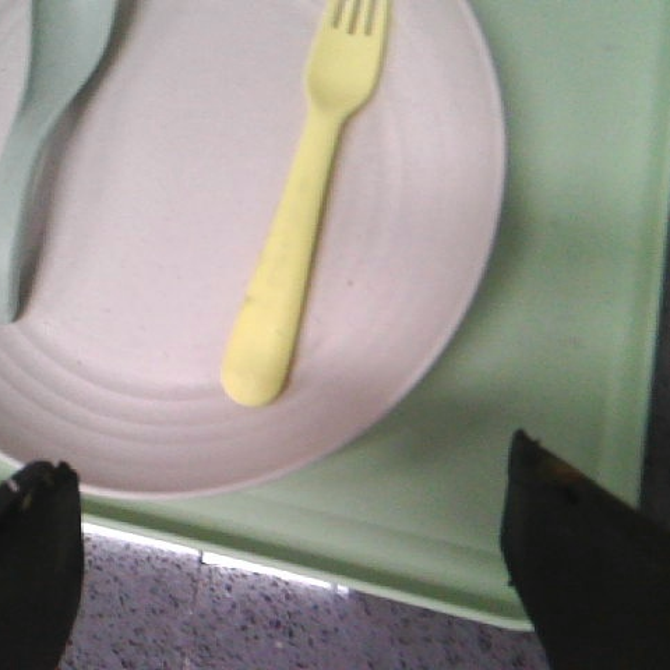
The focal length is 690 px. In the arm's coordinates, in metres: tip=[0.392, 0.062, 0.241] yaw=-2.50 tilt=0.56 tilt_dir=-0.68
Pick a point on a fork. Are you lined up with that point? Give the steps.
Fork: pixel (348, 48)
Where the gripper would land: (343, 476)
Error right in the picture ~ 0.008 m
Error up in the picture ~ 0.151 m
Picture right, in the arm's axes = (cos(yaw), sin(yaw)) = (cos(-2.50), sin(-2.50)) = (-0.801, -0.598)
Picture up, in the arm's axes = (-sin(yaw), cos(yaw)) = (0.598, -0.801)
Move = error right * picture right + error up * picture up = 0.008 * (-0.801, -0.598) + 0.151 * (0.598, -0.801) = (0.084, -0.126) m
Goal = tip + move = (0.392, 0.062) + (0.084, -0.126) = (0.476, -0.064) m
Distance to move = sqrt(0.084**2 + (-0.126)**2) = 0.151 m
Lined up (within 0.02 m)? 0.151 >= 0.02, so no
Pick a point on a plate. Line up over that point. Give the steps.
Plate: pixel (170, 157)
Where the gripper would land: (343, 476)
Error right in the picture ~ -0.060 m
Error up in the picture ~ 0.117 m
Picture right, in the arm's axes = (cos(yaw), sin(yaw)) = (cos(-2.50), sin(-2.50)) = (-0.801, -0.598)
Picture up, in the arm's axes = (-sin(yaw), cos(yaw)) = (0.598, -0.801)
Move = error right * picture right + error up * picture up = -0.060 * (-0.801, -0.598) + 0.117 * (0.598, -0.801) = (0.118, -0.058) m
Goal = tip + move = (0.392, 0.062) + (0.118, -0.058) = (0.510, 0.004) m
Distance to move = sqrt(0.118**2 + (-0.058)**2) = 0.131 m
Lined up to begin with (within 0.02 m)? 0.131 >= 0.02, so no
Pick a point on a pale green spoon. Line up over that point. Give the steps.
Pale green spoon: pixel (71, 28)
Where the gripper would land: (343, 476)
Error right in the picture ~ -0.097 m
Error up in the picture ~ 0.170 m
Picture right, in the arm's axes = (cos(yaw), sin(yaw)) = (cos(-2.50), sin(-2.50)) = (-0.801, -0.598)
Picture up, in the arm's axes = (-sin(yaw), cos(yaw)) = (0.598, -0.801)
Move = error right * picture right + error up * picture up = -0.097 * (-0.801, -0.598) + 0.170 * (0.598, -0.801) = (0.179, -0.078) m
Goal = tip + move = (0.392, 0.062) + (0.179, -0.078) = (0.571, -0.016) m
Distance to move = sqrt(0.179**2 + (-0.078)**2) = 0.195 m
Lined up to begin with (within 0.02 m)? 0.195 >= 0.02, so no
